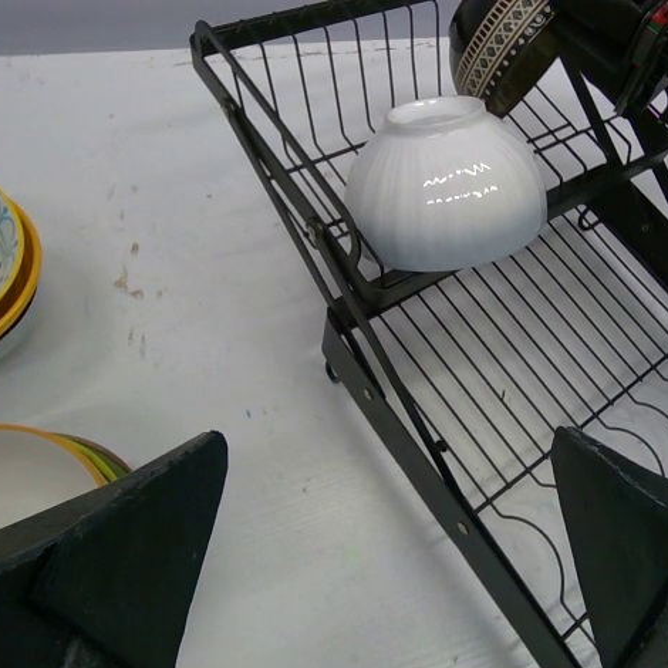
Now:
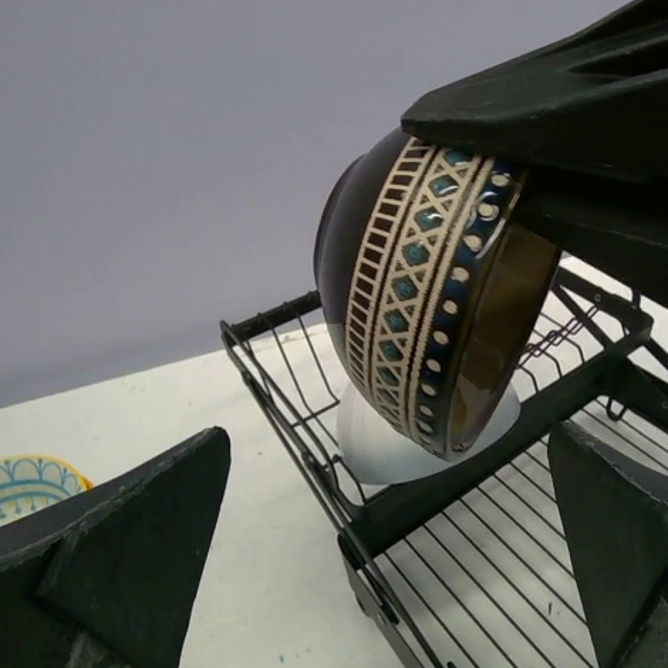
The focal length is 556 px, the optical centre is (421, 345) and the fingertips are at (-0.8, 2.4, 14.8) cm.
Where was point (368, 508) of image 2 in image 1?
[386, 291]
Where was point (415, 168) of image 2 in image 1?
out of view
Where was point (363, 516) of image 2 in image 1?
[375, 297]
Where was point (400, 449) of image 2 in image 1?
[434, 238]
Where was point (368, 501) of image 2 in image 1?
[388, 286]
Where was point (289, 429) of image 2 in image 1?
[282, 177]
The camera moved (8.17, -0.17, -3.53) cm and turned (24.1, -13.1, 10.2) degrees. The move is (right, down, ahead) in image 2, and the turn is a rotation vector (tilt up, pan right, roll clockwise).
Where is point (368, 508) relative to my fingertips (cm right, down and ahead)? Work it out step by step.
In image 1: (386, 291)
Lens distortion: small
Without the rotation = (386, 291) rotated by (-24.1, 13.1, -10.2) degrees = (529, 528)
Parallax in x = 529 - 368 = 161 px
Pixels from centre = 529 - 421 = 108 px
Depth = (focal length * move right - pixels from centre * move ahead) / parallax = (556 * 8.17 - 108 * (-3.53)) / 161 = (4542.52 - (-381.24)) / 161 = 4923.76 / 161 = 30.6 cm
Right of the camera = (x - centre x) * depth / focal length = (368 - 421) * 30.6 / 556 = -2.9 cm
Down from the camera = (y - centre y) * depth / focal length = (508 - 345) * 30.6 / 556 = 9.0 cm
Offset = (right, down, depth) - fingertips = (-2.9, 9.0, 30.6) - (-0.8, 2.4, 14.8) = (-2.1, 6.6, 15.8) cm
Would closing now pinch that exact spot? no
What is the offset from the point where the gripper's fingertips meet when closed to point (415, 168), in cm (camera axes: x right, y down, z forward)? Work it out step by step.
In image 1: out of view, so can't triangulate
Depth: about 12.9 cm
Right of the camera = (x - centre x) * depth / focal length = (415 - 421) * 12.9 / 556 = -0.1 cm
Down from the camera = (y - centre y) * depth / focal length = (168 - 345) * 12.9 / 556 = -4.1 cm
Offset = (right, down, depth) - fingertips = (-0.1, -4.1, 12.9) - (-0.8, 2.4, 14.8) = (0.7, -6.5, -1.9) cm
Would closing now pinch that exact spot? no
